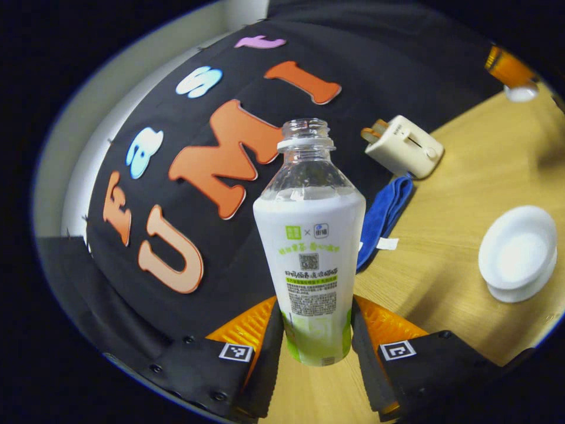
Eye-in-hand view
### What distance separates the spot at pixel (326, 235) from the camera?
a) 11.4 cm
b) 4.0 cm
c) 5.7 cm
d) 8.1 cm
d

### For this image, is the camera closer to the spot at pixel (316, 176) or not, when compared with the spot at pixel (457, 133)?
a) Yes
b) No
a

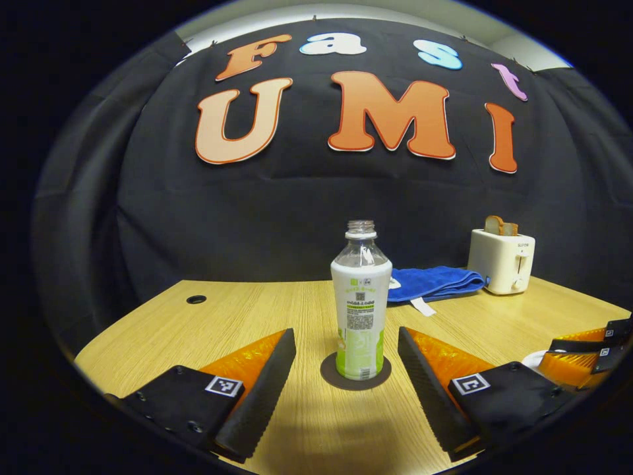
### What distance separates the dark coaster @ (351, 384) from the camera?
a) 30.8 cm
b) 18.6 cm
b

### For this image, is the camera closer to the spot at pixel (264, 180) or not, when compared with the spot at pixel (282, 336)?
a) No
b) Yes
a

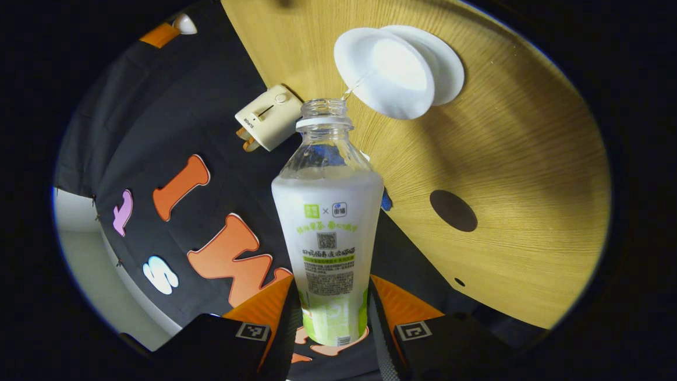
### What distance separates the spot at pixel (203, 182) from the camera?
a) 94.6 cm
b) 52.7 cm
b

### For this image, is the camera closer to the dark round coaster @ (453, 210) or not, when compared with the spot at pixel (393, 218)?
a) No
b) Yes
b

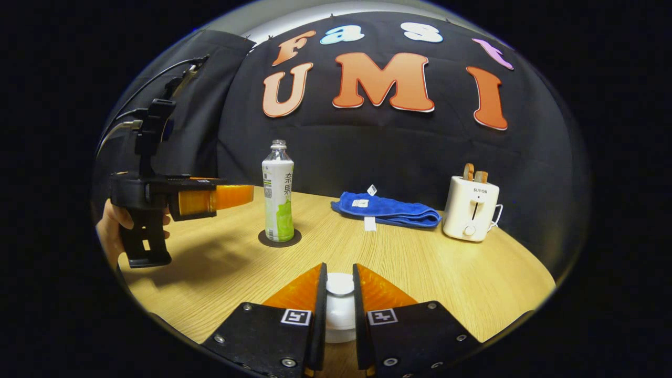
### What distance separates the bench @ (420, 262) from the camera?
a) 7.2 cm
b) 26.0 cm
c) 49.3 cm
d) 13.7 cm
b

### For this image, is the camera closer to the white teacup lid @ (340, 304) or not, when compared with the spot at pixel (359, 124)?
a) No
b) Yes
b

